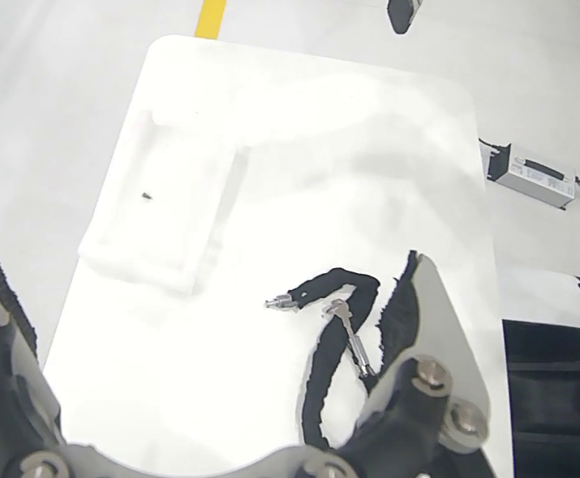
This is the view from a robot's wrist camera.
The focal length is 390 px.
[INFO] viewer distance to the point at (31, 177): 1152 mm.
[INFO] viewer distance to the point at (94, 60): 1401 mm.
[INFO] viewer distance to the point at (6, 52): 1325 mm.
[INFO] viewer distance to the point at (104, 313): 479 mm.
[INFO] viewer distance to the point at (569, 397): 914 mm.
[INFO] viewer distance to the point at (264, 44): 1639 mm.
